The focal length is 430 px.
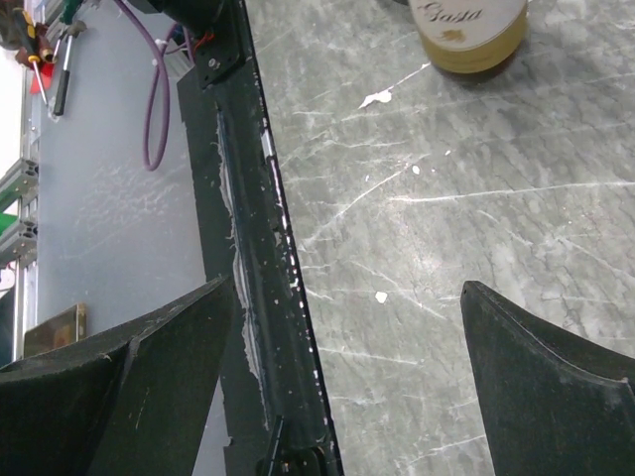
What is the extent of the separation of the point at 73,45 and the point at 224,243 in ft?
1.960

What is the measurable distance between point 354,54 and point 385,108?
0.075 metres

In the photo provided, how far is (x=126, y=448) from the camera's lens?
0.287ft

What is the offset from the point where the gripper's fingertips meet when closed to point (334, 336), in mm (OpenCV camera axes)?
(6, 65, 214)

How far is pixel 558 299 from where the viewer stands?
0.865 feet

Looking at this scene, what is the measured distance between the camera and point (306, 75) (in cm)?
44.3

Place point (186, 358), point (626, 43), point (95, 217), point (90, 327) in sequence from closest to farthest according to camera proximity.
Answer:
point (186, 358)
point (626, 43)
point (90, 327)
point (95, 217)

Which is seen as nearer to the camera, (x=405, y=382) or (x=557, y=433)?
(x=557, y=433)

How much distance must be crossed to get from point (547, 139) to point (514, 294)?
0.364 feet

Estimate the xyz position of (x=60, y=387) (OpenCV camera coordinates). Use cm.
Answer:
(-3.9, 2.3, 7.0)

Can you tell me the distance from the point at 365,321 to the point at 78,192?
548mm

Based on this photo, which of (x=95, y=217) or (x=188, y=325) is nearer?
(x=188, y=325)

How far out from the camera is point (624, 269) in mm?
244

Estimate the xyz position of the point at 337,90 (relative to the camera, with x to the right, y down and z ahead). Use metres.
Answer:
(0.020, -0.142, 0.413)

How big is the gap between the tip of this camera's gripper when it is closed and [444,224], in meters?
0.195

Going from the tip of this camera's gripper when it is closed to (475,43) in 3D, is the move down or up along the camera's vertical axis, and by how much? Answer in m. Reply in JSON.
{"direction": "up", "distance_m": 0.148}

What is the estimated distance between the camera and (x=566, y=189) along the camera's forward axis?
0.272m

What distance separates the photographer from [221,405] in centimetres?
42.5

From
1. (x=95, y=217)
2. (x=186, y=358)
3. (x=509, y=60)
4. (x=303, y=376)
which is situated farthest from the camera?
(x=95, y=217)

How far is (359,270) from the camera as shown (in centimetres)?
36.1

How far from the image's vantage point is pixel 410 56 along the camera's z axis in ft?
1.209

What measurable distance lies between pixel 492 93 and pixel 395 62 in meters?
0.100

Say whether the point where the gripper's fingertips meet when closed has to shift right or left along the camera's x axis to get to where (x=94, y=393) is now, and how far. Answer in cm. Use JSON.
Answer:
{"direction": "left", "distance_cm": 4.8}

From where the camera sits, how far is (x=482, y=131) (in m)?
0.316

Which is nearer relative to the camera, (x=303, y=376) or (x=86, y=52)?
(x=303, y=376)

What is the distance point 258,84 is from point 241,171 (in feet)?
0.329

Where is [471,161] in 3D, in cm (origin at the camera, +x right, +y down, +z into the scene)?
(11.8, -5.9, 31.7)
